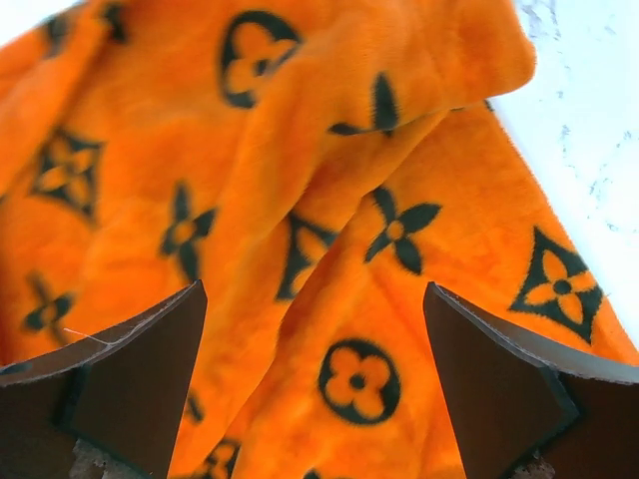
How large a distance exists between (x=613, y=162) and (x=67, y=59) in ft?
1.003

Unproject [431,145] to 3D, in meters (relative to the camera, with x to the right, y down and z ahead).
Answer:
(0.062, -0.052, 0.213)

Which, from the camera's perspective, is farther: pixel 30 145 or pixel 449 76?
pixel 30 145

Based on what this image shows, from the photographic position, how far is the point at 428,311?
5.79 inches

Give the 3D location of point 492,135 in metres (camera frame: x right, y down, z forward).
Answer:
(0.094, -0.057, 0.208)

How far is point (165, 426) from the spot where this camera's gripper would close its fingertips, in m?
0.065

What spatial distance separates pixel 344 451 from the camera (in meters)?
0.257

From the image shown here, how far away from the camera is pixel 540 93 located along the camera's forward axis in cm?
20.5

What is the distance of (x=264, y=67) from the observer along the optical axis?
0.212 m

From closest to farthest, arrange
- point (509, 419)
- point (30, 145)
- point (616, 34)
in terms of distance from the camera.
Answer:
point (509, 419)
point (616, 34)
point (30, 145)

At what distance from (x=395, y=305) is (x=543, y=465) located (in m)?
0.160

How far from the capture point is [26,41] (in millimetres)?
218

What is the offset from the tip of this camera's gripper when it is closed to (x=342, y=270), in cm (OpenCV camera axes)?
(1.7, -0.3, 8.1)

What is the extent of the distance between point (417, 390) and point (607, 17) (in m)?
0.227

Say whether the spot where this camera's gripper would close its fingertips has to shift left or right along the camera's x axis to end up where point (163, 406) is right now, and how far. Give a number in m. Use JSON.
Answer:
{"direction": "left", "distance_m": 0.042}

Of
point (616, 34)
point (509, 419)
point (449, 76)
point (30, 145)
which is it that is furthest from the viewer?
point (30, 145)

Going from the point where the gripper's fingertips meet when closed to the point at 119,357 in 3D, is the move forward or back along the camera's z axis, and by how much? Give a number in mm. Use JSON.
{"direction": "back", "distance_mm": 62}

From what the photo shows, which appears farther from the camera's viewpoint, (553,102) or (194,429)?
(194,429)

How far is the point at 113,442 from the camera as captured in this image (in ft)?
0.275

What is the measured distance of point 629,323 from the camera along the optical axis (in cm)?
22.5

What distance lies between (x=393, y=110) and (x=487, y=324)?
4.16 inches

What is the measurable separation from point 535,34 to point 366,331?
186 millimetres

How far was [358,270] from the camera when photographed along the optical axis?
0.230m

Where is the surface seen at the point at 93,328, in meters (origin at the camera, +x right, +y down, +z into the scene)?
(-0.141, 0.056, 0.244)

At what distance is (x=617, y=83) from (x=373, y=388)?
0.710 ft

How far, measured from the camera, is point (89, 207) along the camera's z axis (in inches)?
9.13

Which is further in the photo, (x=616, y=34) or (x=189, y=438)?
(x=189, y=438)
